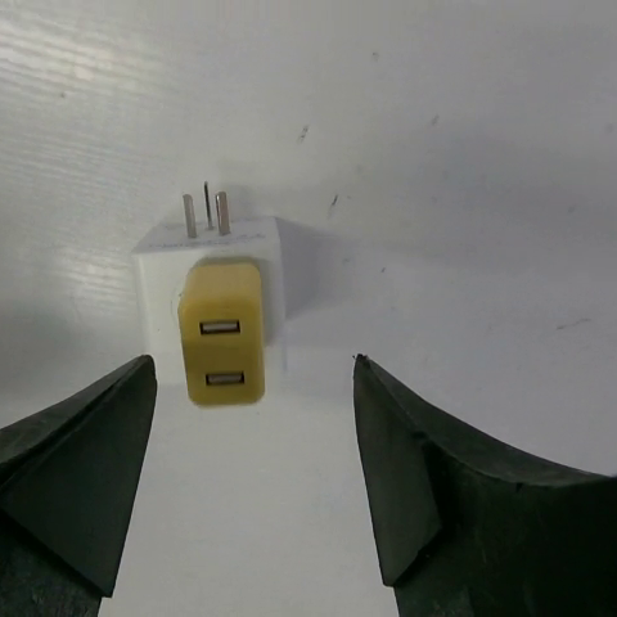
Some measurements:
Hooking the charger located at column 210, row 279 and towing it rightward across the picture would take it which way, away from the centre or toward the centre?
toward the centre
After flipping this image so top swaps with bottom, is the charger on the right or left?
left
